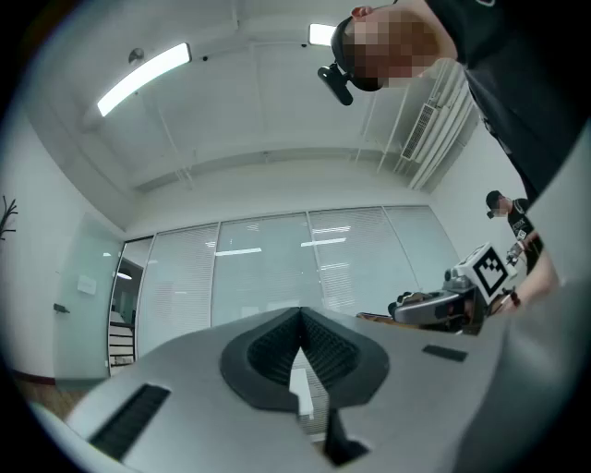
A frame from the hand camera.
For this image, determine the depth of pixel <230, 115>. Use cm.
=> ~133 cm
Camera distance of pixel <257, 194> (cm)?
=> ~174 cm
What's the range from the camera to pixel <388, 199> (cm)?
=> ~175 cm
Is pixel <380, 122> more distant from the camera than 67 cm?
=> yep
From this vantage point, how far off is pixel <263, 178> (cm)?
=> ~191 cm
